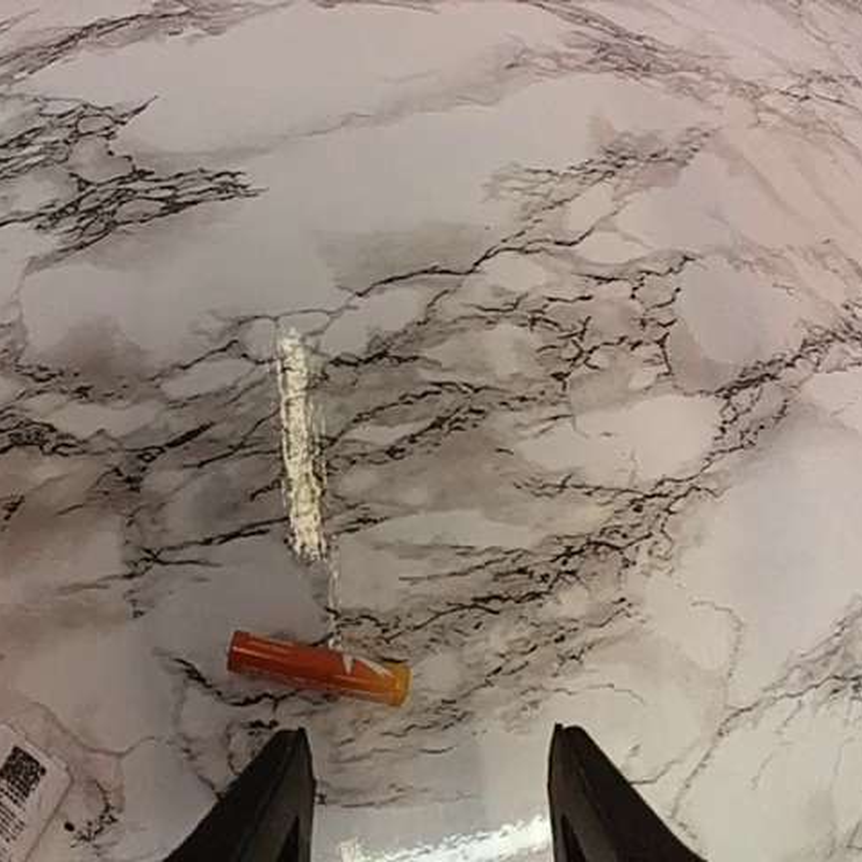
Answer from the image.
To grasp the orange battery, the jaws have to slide left.
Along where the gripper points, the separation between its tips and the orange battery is 3.7 cm.
